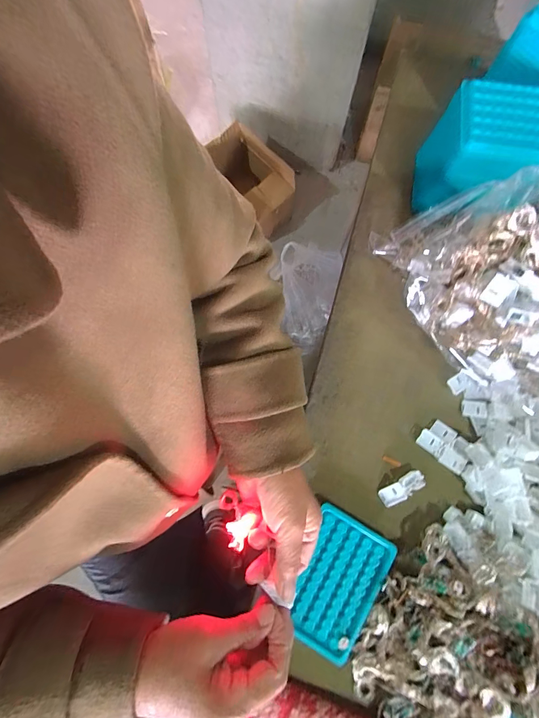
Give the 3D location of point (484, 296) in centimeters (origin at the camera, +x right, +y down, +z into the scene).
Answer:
(21.1, -6.1, 31.8)

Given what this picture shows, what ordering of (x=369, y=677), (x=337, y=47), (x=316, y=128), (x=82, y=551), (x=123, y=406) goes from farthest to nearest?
(x=316, y=128) > (x=337, y=47) > (x=369, y=677) > (x=82, y=551) > (x=123, y=406)

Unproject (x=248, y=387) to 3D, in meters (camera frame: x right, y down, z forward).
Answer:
(-0.019, 0.025, 0.282)

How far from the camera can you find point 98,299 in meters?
0.17

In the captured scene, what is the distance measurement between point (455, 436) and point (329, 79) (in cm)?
103.2

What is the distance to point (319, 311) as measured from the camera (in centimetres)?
94.0

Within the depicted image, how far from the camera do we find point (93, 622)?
10.21 inches

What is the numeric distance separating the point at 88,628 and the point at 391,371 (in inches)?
15.42

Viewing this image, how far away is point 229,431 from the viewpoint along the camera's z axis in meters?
0.29

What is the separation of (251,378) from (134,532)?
149mm

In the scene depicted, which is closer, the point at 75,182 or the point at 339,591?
the point at 75,182

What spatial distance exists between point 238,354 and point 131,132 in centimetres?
17.8

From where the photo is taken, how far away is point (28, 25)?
105mm

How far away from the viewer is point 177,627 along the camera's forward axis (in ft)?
0.82

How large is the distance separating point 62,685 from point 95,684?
0.84 inches

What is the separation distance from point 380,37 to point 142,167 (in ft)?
5.40

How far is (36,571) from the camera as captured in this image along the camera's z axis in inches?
8.99

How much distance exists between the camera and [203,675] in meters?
0.23

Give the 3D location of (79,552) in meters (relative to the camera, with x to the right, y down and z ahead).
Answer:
(-0.143, 0.146, 0.243)

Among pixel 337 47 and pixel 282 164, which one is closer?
pixel 337 47

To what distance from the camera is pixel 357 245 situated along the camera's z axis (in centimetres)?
44.7

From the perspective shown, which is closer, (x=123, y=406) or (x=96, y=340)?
(x=96, y=340)

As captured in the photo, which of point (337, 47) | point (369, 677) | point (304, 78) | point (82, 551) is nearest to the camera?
point (82, 551)
